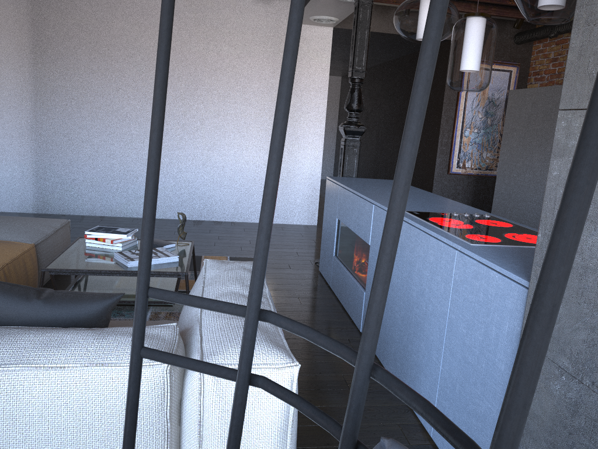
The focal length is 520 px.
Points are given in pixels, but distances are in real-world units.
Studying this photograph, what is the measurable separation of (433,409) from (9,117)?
21.7ft

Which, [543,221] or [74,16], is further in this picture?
[74,16]

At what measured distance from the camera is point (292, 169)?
6.47m

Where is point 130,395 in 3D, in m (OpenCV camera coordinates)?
(-0.16, 0.16, 0.50)

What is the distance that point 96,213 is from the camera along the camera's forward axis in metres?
6.22

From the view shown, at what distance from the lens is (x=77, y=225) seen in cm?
564

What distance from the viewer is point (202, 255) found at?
189 inches

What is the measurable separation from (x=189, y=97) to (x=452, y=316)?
4887 millimetres

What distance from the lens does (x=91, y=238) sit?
3.24 metres

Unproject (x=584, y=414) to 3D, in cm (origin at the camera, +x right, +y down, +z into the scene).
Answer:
(71, 46, 128)

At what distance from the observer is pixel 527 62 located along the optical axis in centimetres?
665

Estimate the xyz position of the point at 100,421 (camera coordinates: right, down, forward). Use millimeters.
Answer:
(-489, 475, 1273)

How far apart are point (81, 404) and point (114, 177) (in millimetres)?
5277

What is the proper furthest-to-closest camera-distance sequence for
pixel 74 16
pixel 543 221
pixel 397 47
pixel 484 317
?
pixel 397 47 → pixel 74 16 → pixel 484 317 → pixel 543 221

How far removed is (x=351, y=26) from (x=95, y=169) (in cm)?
350

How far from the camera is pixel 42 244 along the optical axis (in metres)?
3.59

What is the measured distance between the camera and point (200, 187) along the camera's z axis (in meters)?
6.34

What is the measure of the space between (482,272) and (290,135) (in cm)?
481

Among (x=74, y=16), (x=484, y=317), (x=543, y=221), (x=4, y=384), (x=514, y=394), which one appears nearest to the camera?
(x=514, y=394)

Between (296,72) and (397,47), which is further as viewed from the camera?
(397,47)

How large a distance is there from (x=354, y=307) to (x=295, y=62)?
305 centimetres

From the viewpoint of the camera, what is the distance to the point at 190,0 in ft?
19.3

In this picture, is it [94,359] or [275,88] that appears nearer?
[94,359]
